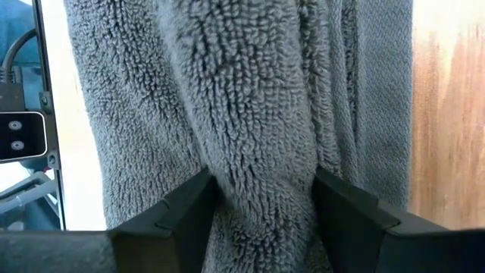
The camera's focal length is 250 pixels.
1. To aim at the cloth seen at (x=253, y=88), where should the TCP go, across and up or down? In cm, please. Round it.
Left by 1cm, then up by 4cm
